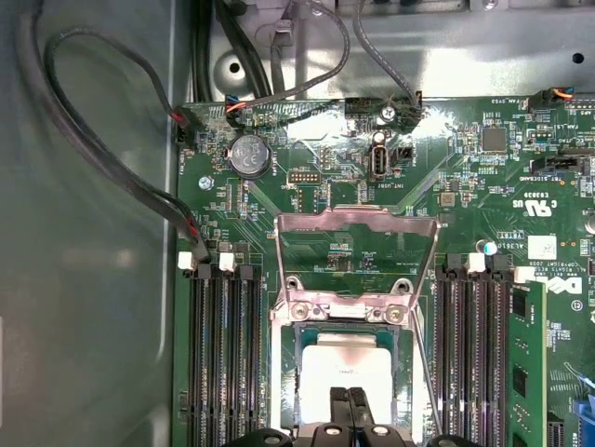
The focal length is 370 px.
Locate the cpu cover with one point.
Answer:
[358, 223]

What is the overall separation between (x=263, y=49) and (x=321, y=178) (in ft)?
0.264

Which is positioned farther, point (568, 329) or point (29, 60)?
point (568, 329)

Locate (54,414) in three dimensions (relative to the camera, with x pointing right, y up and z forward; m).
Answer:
(-0.086, -0.066, 0.129)

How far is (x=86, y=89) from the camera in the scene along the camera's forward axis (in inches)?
5.35

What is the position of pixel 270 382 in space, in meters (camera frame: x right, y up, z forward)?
(-0.015, -0.077, 0.186)

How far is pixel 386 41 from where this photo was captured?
0.196 m

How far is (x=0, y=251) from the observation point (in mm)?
103

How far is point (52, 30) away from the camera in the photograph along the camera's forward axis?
0.384 ft

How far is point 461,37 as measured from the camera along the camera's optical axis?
194 mm

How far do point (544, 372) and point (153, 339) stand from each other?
0.599 ft

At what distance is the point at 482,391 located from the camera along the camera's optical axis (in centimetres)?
18.5

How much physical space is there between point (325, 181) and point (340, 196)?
0.011m

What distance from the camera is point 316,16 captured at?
19.8cm

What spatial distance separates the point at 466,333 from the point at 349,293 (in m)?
0.063

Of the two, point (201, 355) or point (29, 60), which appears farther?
point (201, 355)

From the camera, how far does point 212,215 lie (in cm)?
18.8
